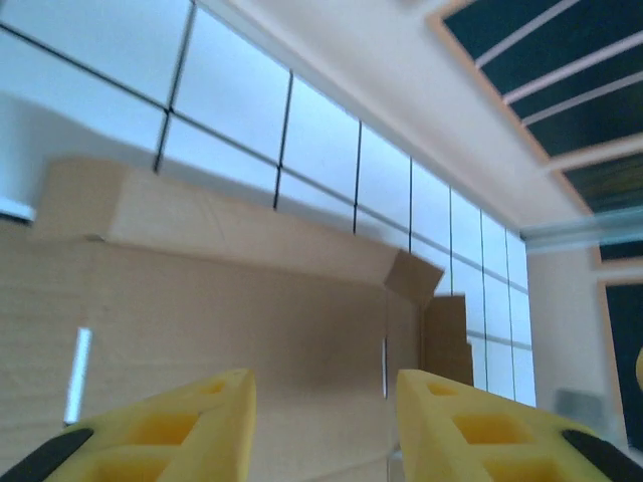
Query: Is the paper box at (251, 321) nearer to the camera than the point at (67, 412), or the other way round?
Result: point at (67, 412)
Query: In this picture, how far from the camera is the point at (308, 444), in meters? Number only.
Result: 0.314
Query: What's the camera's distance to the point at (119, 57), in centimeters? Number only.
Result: 25.4
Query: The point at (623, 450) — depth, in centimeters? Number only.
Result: 61.8
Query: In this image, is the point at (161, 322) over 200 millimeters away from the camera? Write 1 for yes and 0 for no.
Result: 1
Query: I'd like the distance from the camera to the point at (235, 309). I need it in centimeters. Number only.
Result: 28.6
